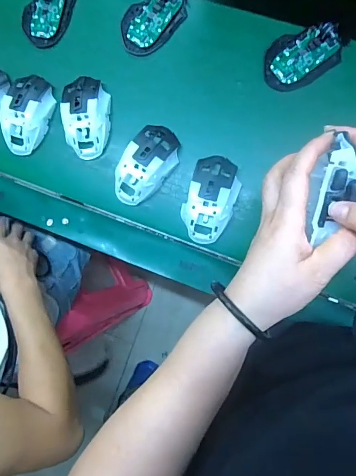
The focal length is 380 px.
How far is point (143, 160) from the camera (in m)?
0.502
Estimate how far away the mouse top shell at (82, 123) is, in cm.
54.0
